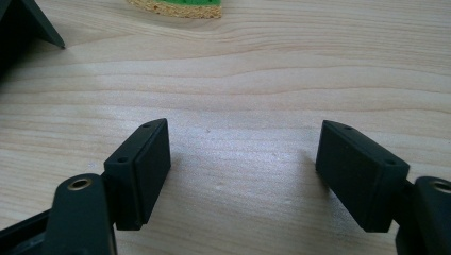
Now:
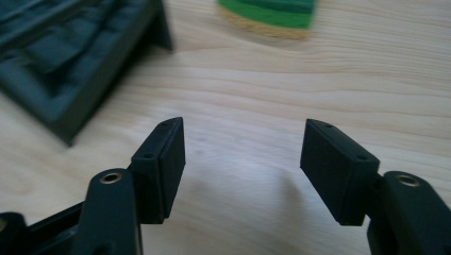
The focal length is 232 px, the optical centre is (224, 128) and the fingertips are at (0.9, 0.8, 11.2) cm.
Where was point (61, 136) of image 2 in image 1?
out of view
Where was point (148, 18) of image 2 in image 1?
[6, 6]
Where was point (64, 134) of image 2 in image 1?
out of view
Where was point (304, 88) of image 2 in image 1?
[218, 73]
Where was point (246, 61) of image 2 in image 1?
[151, 48]
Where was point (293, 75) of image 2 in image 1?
[204, 60]
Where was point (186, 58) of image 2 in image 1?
[81, 53]
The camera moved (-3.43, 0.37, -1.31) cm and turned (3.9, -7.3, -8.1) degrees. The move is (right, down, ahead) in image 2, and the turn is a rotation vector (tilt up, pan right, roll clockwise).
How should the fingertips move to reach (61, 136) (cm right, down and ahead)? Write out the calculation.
Match in image 1: out of view, so can't triangulate
Estimated depth: about 12.2 cm
Right of the camera = (x - centre x) * depth / focal length = (61 - 224) * 12.2 / 232 = -8.6 cm
Down from the camera = (y - centre y) * depth / focal length = (136 - 128) * 12.2 / 232 = 0.4 cm
Offset = (right, down, depth) - fingertips = (-8.6, 0.4, 12.2) - (0.9, 0.8, 11.2) = (-9.5, -0.4, 1.0) cm
Is that point where the fingertips would close? no
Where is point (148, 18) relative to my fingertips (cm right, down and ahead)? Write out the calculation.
Match in image 1: (6, 6)
Lens distortion: small
With the camera's turn undone = (6, 6) rotated by (-3.9, 7.3, 8.1) degrees = (77, 12)
Shift in x = 77 - 148 = -71 px
Pixels from centre = 77 - 224 = -147 px
Depth = (focal length * move right - pixels from centre * move ahead) / shift = (232 * (-3.43) - (-147) * (-1.31)) / (-71) = (-795.76 - 192.57) / (-71) = -988.33 / (-71) = 13.9 cm
Right of the camera = (x - centre x) * depth / focal length = (148 - 224) * 13.9 / 232 = -4.6 cm
Down from the camera = (y - centre y) * depth / focal length = (18 - 128) * 13.9 / 232 = -6.6 cm
Offset = (right, down, depth) - fingertips = (-4.6, -6.6, 13.9) - (0.9, 0.8, 11.2) = (-5.5, -7.4, 2.7) cm
Is that point where the fingertips would close? no
